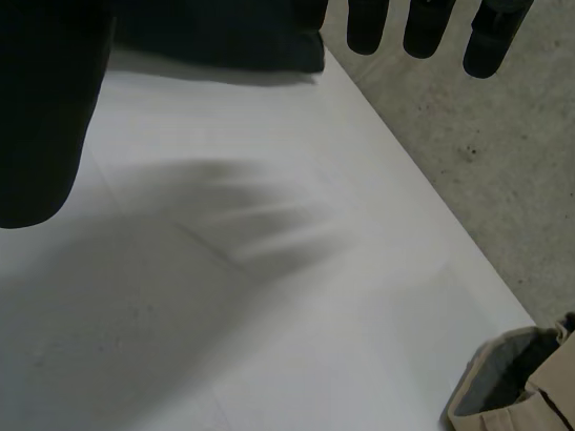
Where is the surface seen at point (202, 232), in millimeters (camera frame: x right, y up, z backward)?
(-41, -8, -200)

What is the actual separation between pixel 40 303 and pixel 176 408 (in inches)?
2.19

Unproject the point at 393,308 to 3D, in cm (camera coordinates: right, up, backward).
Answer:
(7.4, -6.5, -29.0)

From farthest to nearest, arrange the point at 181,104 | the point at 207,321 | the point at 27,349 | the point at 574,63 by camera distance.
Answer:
1. the point at 574,63
2. the point at 181,104
3. the point at 207,321
4. the point at 27,349

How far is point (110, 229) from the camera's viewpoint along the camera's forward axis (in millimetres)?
165

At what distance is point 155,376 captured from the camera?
0.14 meters

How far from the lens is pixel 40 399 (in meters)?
0.12

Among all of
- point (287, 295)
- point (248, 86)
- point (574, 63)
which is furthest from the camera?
point (574, 63)

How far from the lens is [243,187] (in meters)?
0.25

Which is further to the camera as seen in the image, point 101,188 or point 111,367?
point 101,188

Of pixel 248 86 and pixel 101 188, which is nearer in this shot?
pixel 101 188

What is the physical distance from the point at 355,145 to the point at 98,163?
1.087 ft

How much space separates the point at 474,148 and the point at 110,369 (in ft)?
1.92

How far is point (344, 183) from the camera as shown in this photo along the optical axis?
36.7 centimetres

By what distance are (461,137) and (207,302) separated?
53.8 centimetres

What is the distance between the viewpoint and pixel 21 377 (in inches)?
4.56

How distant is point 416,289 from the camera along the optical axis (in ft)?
1.11

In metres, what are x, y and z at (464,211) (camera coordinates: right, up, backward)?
(0.263, 0.006, -0.613)

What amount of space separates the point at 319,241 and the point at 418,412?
0.377ft

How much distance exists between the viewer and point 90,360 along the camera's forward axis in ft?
0.43

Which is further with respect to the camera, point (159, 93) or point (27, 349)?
point (159, 93)

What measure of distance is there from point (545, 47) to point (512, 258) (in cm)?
28.9

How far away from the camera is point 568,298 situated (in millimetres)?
555
